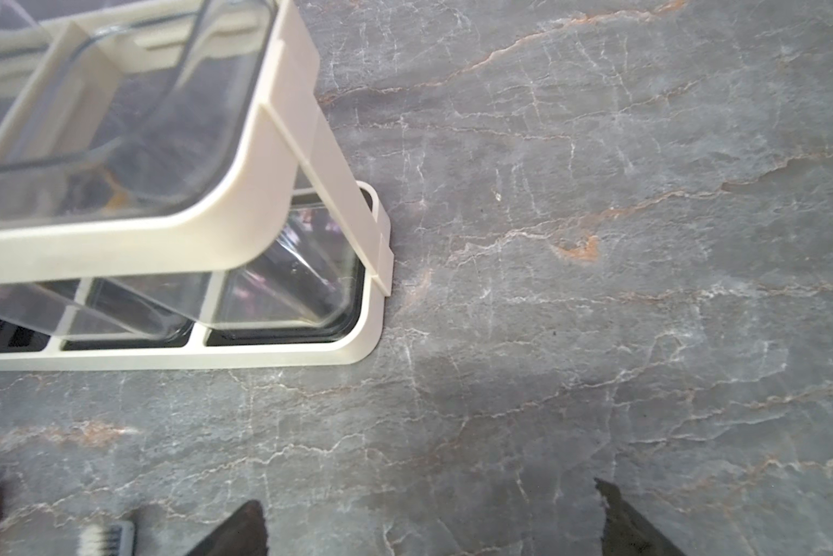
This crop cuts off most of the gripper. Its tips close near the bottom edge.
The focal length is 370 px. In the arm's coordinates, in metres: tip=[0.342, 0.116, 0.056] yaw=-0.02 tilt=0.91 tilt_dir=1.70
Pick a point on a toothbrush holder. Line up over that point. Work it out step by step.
Toothbrush holder: pixel (76, 248)
Spot straight below the gripper: (455, 517)
Error right in the picture ~ -0.073 m
Error up in the picture ~ 0.053 m
Picture right, in the arm's axes = (cos(yaw), sin(yaw)) = (cos(-0.02), sin(-0.02)) = (1.000, -0.020)
Picture up, in the arm's axes = (-sin(yaw), cos(yaw)) = (0.020, 1.000)
Move = error right * picture right + error up * picture up = -0.073 * (1.000, -0.020) + 0.053 * (0.020, 1.000) = (-0.072, 0.054) m
New position = tip + move = (0.342, 0.116) + (-0.072, 0.054) = (0.270, 0.170) m
Length of the move = sqrt((-0.072)**2 + 0.054**2) = 0.090 m
Already lined up (within 0.02 m)? 0.090 >= 0.02, so no
